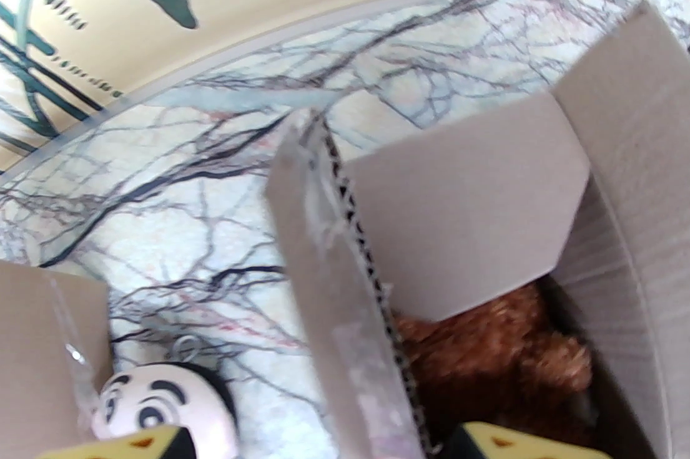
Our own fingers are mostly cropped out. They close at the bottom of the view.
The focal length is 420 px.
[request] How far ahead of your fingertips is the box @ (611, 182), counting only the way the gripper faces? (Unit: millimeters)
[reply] 59
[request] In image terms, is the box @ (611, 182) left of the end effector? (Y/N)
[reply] N.
